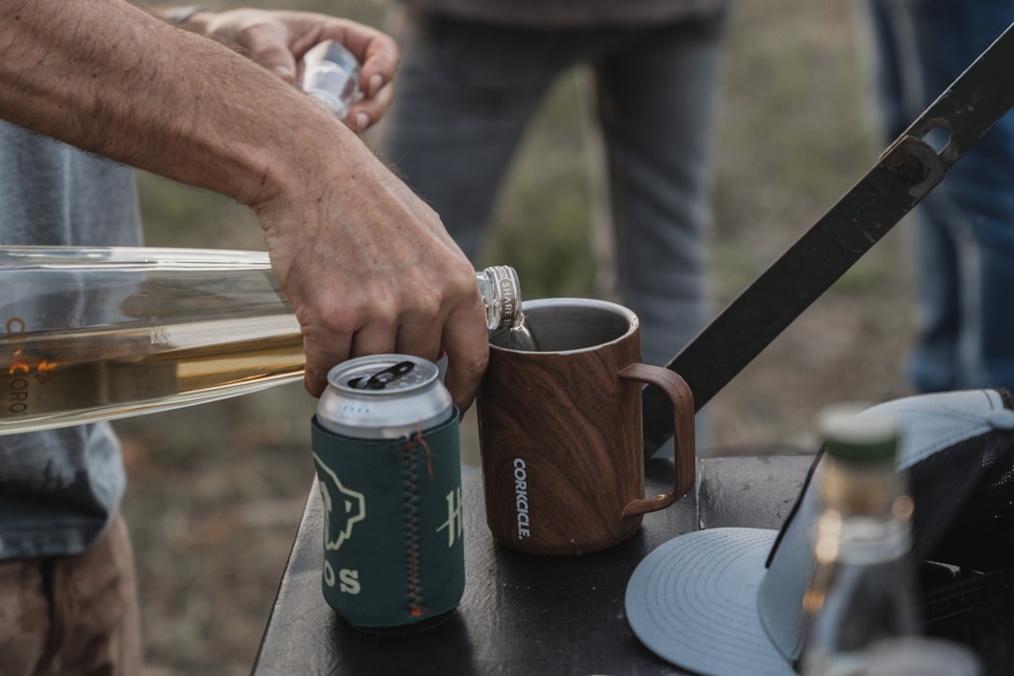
the bottle cap at (x=858, y=434) distance from lens	613 millimeters
the wood-grain mug depth estimate	890 millimeters
proximity winner the aluminum can at (x=391, y=495) vs pixel (x=71, y=287)	the aluminum can at (x=391, y=495)
pixel (x=857, y=570) depth estimate	633 millimeters
pixel (x=409, y=283) observed depth	864 millimeters
